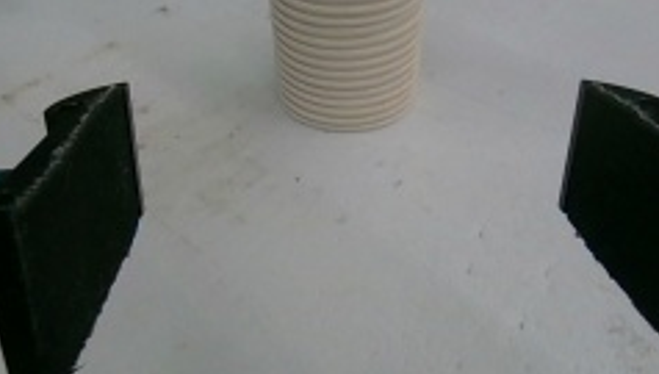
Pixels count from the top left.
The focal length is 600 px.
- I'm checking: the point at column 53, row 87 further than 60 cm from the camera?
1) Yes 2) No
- 2
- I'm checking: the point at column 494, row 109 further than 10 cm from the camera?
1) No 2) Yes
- 2
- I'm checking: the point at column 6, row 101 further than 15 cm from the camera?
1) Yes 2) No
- 1
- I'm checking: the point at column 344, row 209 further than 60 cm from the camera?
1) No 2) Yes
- 1
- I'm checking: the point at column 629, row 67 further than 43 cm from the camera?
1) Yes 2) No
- 2
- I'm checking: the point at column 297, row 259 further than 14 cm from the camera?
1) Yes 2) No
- 1
